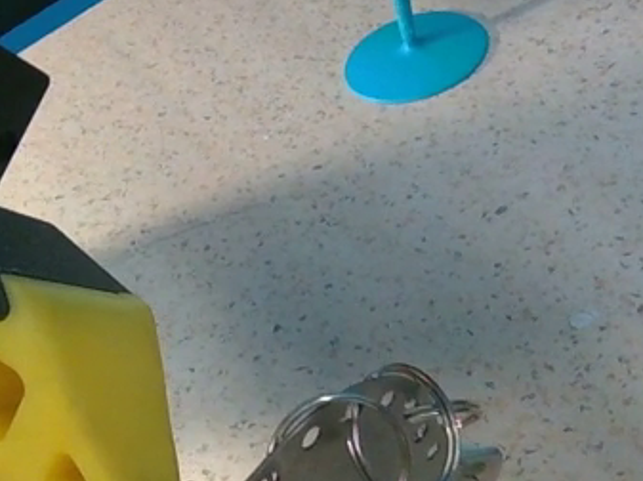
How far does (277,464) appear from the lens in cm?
11.8

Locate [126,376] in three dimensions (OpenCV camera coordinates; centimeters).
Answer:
(-2.6, 1.8, 9.7)

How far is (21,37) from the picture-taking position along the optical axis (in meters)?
0.605

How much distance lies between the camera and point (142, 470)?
0.094 m

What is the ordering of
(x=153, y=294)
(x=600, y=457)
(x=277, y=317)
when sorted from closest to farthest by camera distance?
(x=600, y=457)
(x=277, y=317)
(x=153, y=294)

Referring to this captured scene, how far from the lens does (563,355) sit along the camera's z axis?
0.888ft

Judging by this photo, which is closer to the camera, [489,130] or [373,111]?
[489,130]

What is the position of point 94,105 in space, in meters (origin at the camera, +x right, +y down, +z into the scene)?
(-0.148, -0.088, 0.482)

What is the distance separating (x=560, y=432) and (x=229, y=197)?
199 millimetres

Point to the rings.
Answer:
[359, 459]

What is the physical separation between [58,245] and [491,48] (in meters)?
0.327

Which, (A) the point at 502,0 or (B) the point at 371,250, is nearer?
(B) the point at 371,250

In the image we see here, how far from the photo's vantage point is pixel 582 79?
1.198 ft

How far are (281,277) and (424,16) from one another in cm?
18.2

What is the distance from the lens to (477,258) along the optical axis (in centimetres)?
31.0

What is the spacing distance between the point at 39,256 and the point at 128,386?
0.073 feet

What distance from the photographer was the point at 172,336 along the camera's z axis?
327 millimetres

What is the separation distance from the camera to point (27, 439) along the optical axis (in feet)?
0.282
